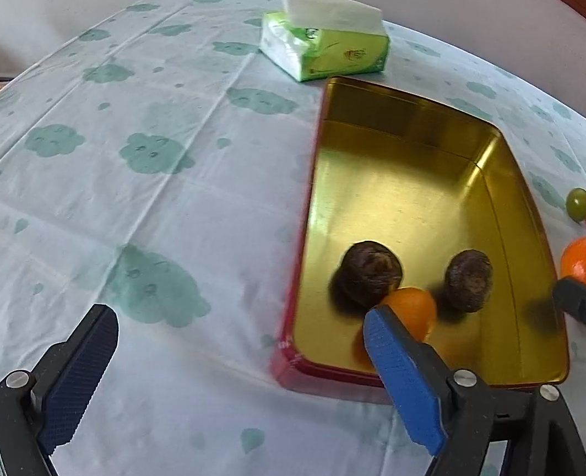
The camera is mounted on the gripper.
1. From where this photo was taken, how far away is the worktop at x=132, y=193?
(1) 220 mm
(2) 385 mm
1
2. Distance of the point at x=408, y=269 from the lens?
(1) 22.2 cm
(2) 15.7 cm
1
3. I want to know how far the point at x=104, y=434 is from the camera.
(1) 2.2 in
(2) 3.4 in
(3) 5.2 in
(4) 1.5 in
3
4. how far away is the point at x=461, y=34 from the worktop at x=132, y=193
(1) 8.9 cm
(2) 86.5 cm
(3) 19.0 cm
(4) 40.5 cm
2
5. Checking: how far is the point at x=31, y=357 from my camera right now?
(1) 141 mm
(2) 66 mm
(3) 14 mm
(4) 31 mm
1
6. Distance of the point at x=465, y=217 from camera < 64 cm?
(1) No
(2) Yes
2
